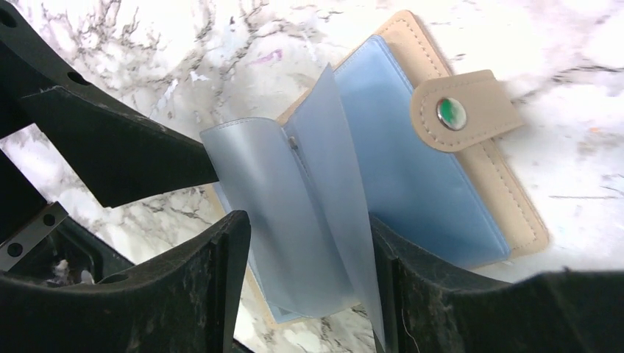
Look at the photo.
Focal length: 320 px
camera depth of the surface at (282,25) (cm) = 16
less depth (the surface at (533,243) vs the surface at (255,332)) = surface at (533,243)
closer: the surface at (560,95) or the surface at (102,305) = surface at (102,305)
estimated 3D distance, the surface at (102,305) to the surface at (407,214) (cm) = 11
